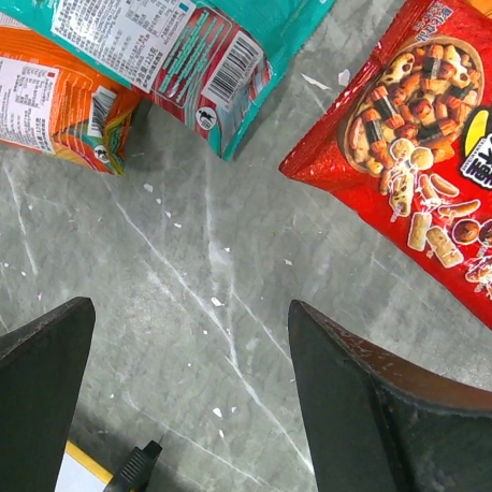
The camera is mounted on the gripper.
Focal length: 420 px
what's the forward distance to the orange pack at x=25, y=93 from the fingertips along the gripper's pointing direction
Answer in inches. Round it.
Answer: 6in.
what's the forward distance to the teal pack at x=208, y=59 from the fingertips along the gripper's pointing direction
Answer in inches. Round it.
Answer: 5in.
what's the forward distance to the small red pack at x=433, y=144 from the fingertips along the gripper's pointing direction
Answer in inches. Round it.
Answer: 3in.
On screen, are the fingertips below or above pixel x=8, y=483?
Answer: Above.
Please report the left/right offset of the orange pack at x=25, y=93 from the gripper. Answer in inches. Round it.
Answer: Left 4in.
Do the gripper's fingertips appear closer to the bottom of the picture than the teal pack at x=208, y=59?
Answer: Yes.
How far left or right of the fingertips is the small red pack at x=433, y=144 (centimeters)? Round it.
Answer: Right 10cm.
